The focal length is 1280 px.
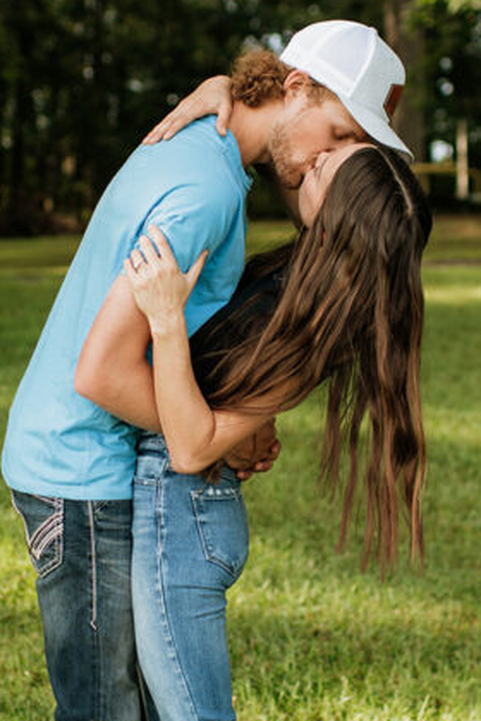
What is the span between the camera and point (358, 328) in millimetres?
2215

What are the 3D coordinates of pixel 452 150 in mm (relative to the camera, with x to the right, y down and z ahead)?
(8605, -8559, 51826)

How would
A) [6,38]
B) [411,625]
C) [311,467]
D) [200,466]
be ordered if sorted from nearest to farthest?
[200,466] < [411,625] < [311,467] < [6,38]

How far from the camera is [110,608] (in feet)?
7.65

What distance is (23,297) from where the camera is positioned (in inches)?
539

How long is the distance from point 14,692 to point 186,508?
6.20ft

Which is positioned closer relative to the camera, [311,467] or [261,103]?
[261,103]

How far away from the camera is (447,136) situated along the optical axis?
4940 centimetres

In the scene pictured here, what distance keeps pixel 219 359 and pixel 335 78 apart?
21.3 inches

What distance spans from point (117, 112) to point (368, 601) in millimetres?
33969

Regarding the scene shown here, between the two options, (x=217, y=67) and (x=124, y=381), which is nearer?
(x=124, y=381)

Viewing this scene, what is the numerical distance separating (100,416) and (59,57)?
3649 centimetres

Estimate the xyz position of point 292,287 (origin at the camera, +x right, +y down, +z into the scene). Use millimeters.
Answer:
(90, -126, 2199)

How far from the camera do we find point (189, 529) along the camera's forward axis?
89.5 inches

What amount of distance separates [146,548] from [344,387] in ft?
1.51

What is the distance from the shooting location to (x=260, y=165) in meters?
2.47

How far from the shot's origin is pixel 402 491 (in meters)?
2.43

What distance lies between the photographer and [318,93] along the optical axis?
2.30 meters

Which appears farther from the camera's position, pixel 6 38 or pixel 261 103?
pixel 6 38

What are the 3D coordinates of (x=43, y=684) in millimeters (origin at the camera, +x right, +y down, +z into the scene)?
(-610, 1001, 4011)

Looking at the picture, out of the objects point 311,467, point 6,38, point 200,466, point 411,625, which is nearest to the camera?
point 200,466

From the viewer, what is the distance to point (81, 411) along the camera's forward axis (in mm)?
2299

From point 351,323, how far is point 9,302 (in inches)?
442
